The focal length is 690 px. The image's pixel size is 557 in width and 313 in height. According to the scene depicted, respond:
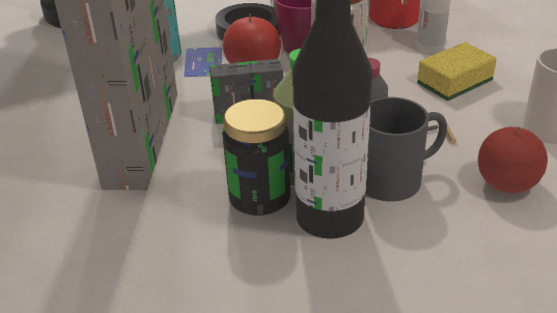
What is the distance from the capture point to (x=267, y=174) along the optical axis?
0.729m

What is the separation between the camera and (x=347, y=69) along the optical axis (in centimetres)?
62.1

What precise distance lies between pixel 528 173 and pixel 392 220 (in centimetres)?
15.9

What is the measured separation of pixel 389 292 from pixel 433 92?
386mm

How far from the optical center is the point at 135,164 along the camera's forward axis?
78.9 cm

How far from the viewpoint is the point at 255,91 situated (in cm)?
89.6

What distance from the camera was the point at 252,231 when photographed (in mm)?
749

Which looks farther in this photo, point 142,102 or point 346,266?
point 142,102

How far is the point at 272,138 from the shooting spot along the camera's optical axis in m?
0.709

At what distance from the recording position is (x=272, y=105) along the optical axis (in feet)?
2.419

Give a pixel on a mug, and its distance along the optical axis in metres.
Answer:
(398, 150), 0.736 metres

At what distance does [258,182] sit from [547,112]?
0.379 meters

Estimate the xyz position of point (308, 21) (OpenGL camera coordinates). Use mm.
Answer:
(44, 198, -1014)

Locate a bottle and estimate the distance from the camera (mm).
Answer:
(331, 107), 635 mm

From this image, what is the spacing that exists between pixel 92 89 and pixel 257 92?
0.763 ft

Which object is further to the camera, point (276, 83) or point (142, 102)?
point (276, 83)

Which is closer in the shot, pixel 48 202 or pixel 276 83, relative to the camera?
pixel 48 202

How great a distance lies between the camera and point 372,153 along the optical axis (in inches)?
29.54

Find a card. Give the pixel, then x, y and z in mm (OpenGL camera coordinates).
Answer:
[201, 60], at (-114, 144, -1053)

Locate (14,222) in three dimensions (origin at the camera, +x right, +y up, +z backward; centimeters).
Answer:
(-28.6, -7.2, -77.6)
